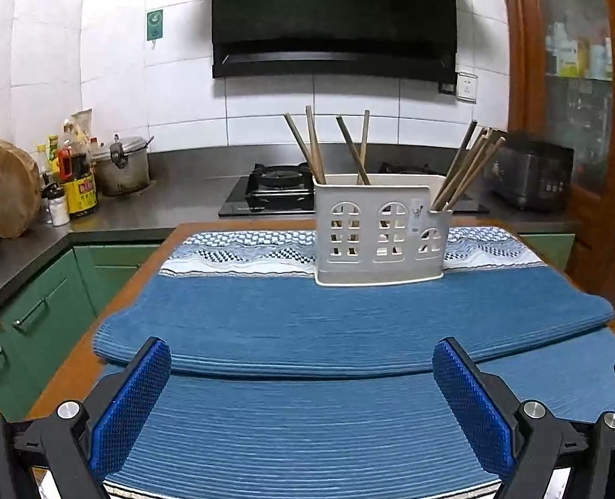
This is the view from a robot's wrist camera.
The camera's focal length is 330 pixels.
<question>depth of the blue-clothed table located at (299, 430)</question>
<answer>approximately 9.8 in</answer>
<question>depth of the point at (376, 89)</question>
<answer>approximately 43.4 in</answer>
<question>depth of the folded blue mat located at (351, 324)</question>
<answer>approximately 14.6 in</answer>
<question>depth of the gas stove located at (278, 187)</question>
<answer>approximately 37.2 in</answer>
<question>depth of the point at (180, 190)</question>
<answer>approximately 40.9 in</answer>
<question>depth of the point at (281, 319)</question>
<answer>approximately 15.1 in</answer>
